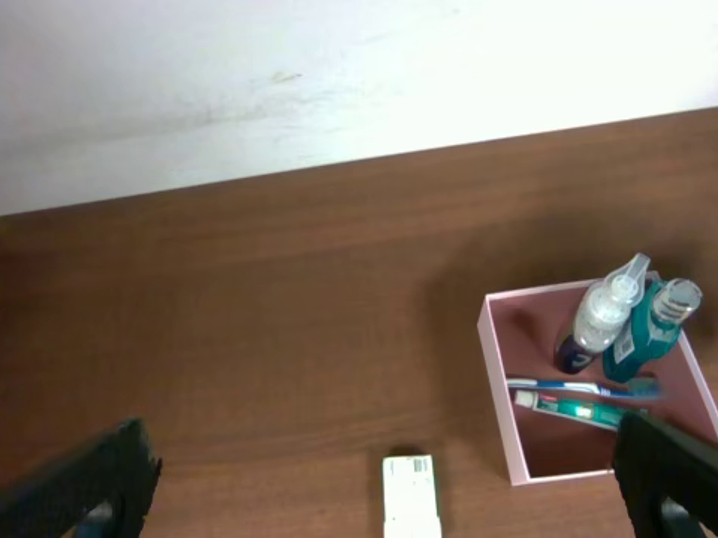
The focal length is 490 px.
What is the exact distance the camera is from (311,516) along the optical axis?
533mm

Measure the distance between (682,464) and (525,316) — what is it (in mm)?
538

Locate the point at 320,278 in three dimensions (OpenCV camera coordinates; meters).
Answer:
(-0.051, 0.013, 0.668)

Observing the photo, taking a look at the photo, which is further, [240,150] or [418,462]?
[240,150]

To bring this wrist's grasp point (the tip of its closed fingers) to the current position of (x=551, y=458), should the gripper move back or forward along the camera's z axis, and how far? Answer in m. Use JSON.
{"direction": "forward", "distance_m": 0.425}

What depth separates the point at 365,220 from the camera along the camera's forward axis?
70.2cm

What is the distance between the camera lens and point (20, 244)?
767mm

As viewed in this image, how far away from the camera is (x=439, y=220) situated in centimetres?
68.6

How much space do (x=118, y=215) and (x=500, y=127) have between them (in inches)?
23.51

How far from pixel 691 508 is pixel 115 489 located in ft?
0.307

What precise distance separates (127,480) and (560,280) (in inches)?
24.08

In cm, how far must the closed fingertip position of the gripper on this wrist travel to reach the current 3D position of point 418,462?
46.1

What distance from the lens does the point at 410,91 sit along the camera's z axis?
647 mm

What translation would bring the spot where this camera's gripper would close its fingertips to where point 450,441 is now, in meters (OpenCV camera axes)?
(0.100, 0.163, 0.451)

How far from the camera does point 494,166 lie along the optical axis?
2.351ft

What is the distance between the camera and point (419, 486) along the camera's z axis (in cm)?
50.6

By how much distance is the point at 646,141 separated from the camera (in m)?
0.702

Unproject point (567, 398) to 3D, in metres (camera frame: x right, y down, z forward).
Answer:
(0.241, 0.150, 0.544)

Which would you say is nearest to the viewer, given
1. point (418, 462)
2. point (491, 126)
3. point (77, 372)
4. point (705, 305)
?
point (418, 462)

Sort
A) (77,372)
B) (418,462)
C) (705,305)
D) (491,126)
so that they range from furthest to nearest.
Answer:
(491,126) → (77,372) → (705,305) → (418,462)

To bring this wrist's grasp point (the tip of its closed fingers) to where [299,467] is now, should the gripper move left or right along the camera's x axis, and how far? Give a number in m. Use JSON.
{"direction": "left", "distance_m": 0.072}

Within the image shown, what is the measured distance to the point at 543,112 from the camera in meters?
0.700

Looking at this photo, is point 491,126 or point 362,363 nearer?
point 362,363

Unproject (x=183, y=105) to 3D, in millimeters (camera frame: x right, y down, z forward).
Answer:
(-225, -211, 639)

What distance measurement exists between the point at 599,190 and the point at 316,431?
1.665 ft

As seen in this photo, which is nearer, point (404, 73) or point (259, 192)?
point (404, 73)

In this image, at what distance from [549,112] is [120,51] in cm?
56.9
